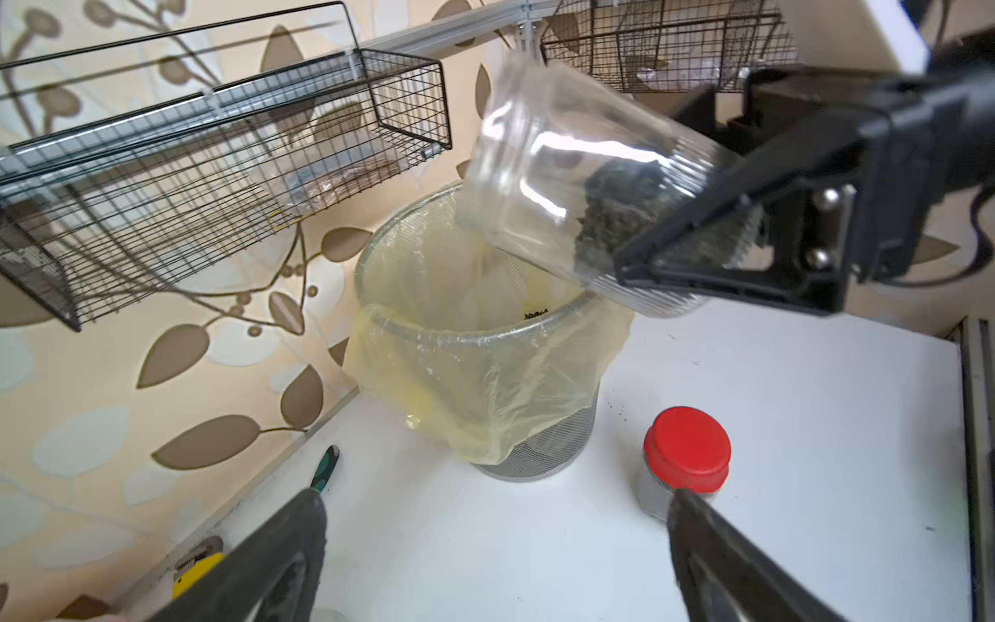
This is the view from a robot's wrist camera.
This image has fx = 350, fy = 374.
From the tips of the fingers, how far forward along the approach axis is the red-lidded jar located at (x=685, y=446)? No need to be exact. Use a full sentence.
The forward offset of the red-lidded jar located at (x=685, y=446) from the gripper's fingertips along the gripper's axis is 17 centimetres.
Is the red-lidded jar located at (x=685, y=446) to the gripper's left or to its right? Use a full sentence.
To center on the red-lidded jar located at (x=685, y=446), the arm must translate right.
